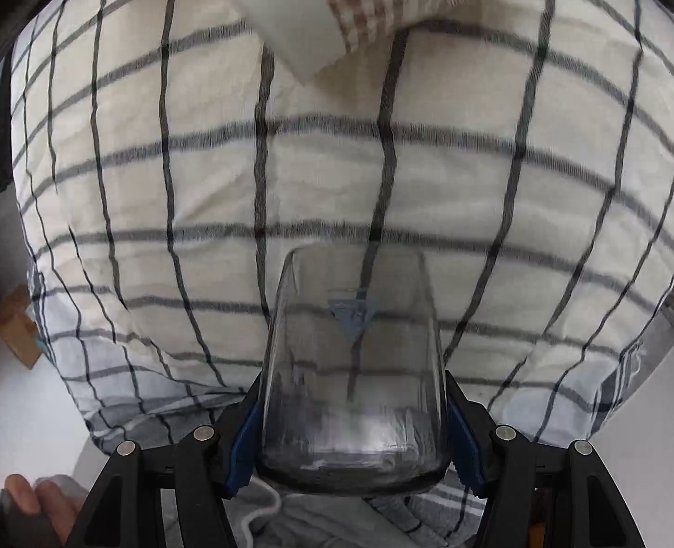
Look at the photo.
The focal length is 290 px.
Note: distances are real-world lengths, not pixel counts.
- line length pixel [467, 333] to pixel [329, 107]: 14.3 cm
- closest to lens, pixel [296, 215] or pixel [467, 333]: pixel [296, 215]
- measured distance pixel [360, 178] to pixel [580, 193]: 11.0 cm
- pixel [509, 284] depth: 13.5 cm
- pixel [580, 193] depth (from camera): 9.9 cm
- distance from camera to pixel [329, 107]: 10.3 cm
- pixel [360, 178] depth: 11.8 cm
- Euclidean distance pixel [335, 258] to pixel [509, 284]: 9.6 cm
